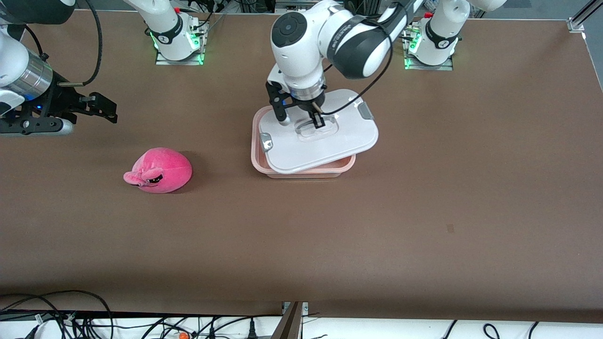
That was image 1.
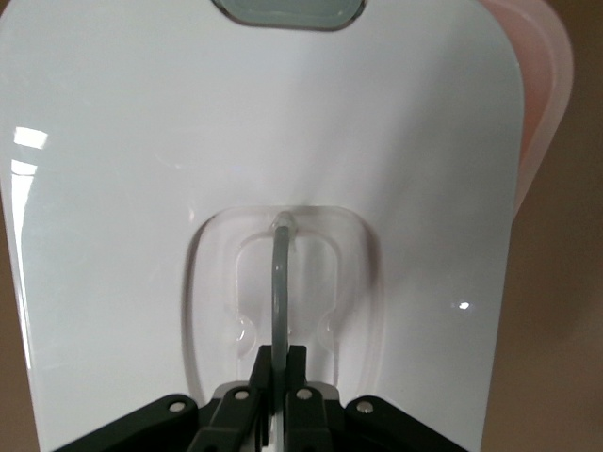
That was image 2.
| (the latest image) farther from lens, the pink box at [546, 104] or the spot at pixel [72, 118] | The pink box at [546, 104]. |
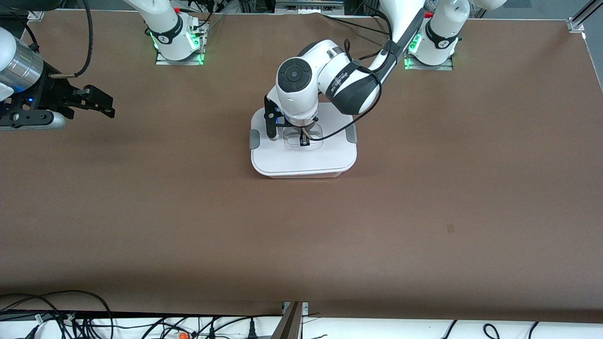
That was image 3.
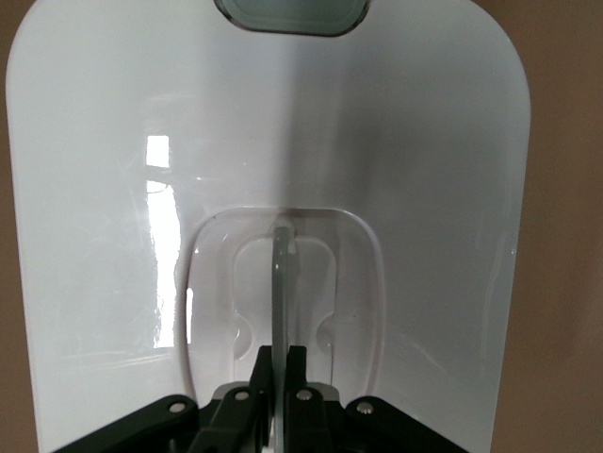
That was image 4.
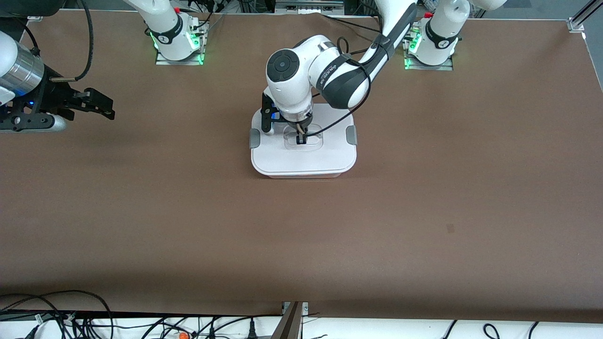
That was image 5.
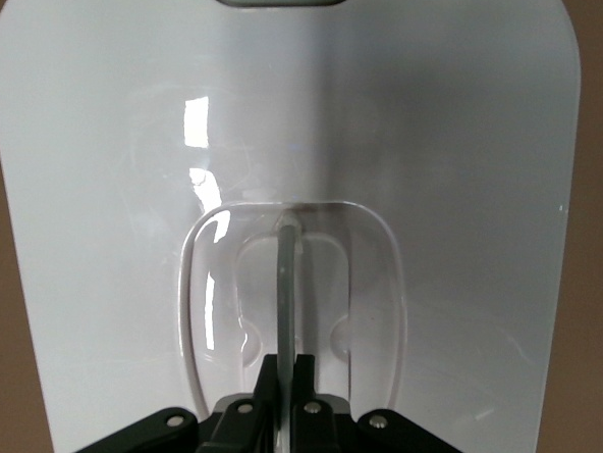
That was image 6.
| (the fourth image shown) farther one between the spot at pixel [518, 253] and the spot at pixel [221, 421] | The spot at pixel [518, 253]. |
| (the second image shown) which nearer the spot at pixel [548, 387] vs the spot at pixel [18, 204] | The spot at pixel [18, 204]. |
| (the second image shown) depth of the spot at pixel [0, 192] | 17 centimeters. |
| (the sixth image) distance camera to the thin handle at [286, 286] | 16 centimeters. |
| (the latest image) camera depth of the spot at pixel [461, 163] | 16 centimeters. |
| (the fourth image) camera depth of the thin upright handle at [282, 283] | 17 centimeters. |
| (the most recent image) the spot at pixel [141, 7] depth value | 15 centimeters. |
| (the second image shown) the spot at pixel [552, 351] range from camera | 28 centimeters. |
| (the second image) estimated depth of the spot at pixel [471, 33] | 17 centimeters. |
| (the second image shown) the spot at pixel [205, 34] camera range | 16 centimeters. |
